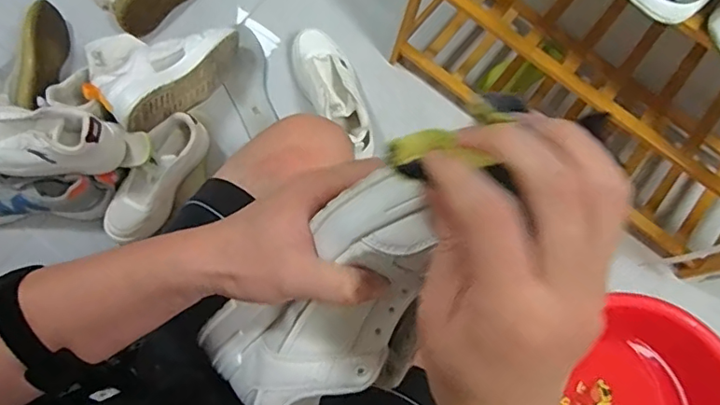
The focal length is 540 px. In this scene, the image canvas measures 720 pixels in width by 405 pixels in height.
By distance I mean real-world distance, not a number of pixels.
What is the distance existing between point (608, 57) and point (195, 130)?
0.683 metres

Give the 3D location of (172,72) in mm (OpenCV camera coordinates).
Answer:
(-323, -221, 895)

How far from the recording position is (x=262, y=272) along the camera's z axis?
297mm

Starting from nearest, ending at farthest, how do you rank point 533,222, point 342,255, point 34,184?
1. point 533,222
2. point 342,255
3. point 34,184

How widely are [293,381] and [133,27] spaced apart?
3.016 feet

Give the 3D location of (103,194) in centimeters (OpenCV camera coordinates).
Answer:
(-44.9, -1.3, 89.5)

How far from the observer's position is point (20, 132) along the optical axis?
782 mm

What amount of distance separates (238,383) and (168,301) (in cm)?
8.9

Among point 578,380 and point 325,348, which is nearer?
point 325,348

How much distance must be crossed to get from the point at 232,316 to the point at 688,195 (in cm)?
104.7

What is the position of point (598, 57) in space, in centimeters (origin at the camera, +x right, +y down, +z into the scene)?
(37.4, -22.9, 89.7)

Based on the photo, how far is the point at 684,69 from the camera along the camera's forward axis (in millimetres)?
881

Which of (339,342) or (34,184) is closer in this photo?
(339,342)

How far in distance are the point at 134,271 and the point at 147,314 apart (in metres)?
0.037

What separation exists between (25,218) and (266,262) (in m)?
0.824

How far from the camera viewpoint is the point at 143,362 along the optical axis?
1.294 feet

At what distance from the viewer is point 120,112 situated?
836 mm

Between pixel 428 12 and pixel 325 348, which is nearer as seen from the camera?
pixel 325 348

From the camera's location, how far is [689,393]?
910mm

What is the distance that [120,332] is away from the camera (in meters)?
0.339

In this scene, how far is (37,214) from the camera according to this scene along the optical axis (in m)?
0.912

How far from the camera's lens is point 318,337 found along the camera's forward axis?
0.334 meters

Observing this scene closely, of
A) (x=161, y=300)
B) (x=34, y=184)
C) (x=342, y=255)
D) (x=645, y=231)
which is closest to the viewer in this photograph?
(x=342, y=255)
